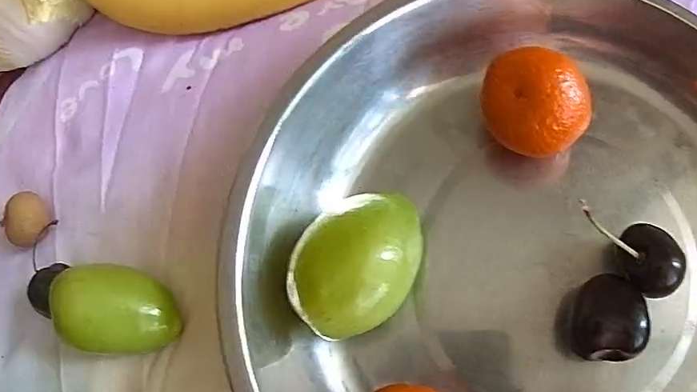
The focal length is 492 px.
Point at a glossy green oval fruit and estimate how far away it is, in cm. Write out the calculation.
Position in the image: (356, 265)
Edges: (291, 306), (422, 225)
Size in the image = sqrt((422 - 291)^2 + (306 - 225)^2) = 154 px
Physical size ≈ 5.0 cm
Depth = focal length * physical size / size in the image = 492 * 5.0 / 154 = 16.0 cm
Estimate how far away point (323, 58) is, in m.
0.168
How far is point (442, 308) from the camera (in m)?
0.174
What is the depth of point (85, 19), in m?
0.243
